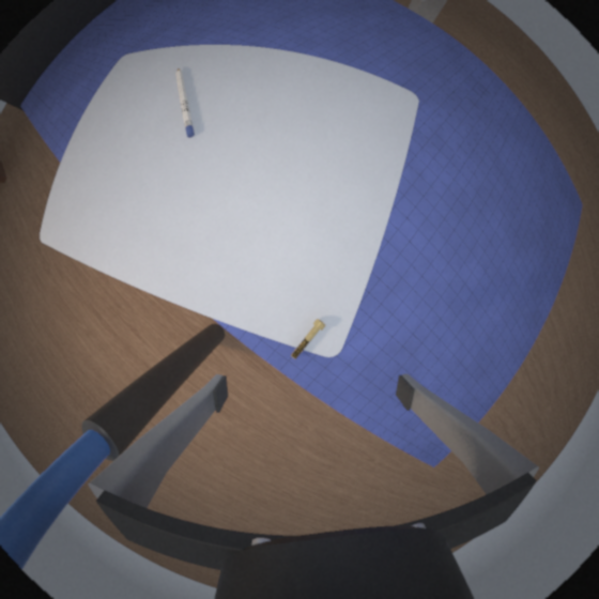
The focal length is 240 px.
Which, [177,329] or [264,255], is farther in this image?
[177,329]

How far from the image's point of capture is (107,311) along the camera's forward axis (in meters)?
0.96

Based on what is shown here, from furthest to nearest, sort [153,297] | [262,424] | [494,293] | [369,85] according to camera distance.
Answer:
[262,424]
[153,297]
[494,293]
[369,85]

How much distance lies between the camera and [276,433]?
41.95 inches

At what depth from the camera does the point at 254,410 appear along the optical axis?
1044 millimetres

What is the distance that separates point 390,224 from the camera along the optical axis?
0.803ft

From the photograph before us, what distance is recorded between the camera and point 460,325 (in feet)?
0.86

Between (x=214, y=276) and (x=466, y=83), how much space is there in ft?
1.63

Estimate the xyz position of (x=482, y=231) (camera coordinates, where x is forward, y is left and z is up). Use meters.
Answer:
(0.247, -0.245, 0.091)

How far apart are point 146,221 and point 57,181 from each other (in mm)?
244

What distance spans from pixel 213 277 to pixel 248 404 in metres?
0.96

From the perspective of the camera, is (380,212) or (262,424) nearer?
(380,212)

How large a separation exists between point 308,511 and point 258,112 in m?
1.90

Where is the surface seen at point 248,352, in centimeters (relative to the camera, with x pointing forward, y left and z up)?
(100.3, 21.8, -22.8)

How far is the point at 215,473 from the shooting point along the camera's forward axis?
110.6 cm

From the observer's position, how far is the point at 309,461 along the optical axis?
1.10 meters

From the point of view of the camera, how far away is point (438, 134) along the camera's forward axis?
0.23m
